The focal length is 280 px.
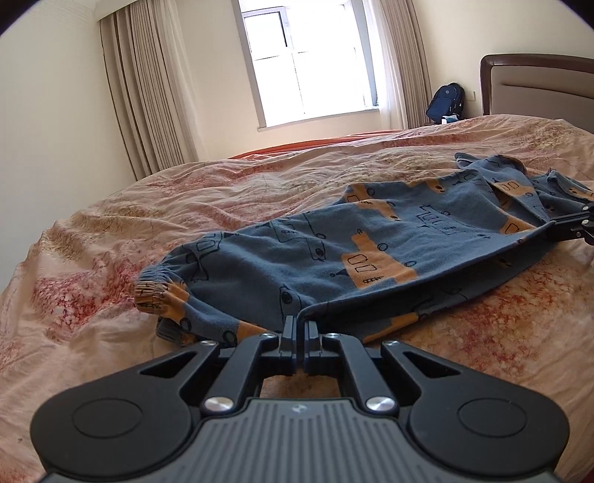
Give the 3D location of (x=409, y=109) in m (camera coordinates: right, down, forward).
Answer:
(1.122, -1.515, 2.373)

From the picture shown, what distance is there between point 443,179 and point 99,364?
0.414 metres

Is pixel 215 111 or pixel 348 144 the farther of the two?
pixel 215 111

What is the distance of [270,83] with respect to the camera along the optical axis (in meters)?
2.748

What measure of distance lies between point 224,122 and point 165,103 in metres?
0.613

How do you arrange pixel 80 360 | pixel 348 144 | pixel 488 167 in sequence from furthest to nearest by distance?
pixel 348 144 > pixel 488 167 > pixel 80 360

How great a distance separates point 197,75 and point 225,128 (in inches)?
24.80

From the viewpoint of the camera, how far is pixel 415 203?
293mm

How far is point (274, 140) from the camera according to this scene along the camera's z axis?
2515mm

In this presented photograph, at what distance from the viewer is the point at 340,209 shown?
0.895 ft

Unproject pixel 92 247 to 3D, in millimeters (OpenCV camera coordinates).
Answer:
(-301, -15, 318)

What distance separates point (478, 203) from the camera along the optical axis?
248 millimetres

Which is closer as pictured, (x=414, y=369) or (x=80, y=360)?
(x=414, y=369)

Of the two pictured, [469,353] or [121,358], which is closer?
[469,353]

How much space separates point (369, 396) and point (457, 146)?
0.622 metres

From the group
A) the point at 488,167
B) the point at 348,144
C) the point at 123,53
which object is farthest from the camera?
the point at 123,53

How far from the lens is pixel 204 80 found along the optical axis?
2.075m

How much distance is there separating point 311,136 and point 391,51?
4.141 ft

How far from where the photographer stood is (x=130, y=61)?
5.549 ft

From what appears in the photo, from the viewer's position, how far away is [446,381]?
0.207 ft

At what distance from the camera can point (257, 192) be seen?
42.9cm

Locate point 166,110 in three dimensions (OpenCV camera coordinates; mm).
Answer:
(-1202, -1324, 2013)

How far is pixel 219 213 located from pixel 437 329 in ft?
1.009
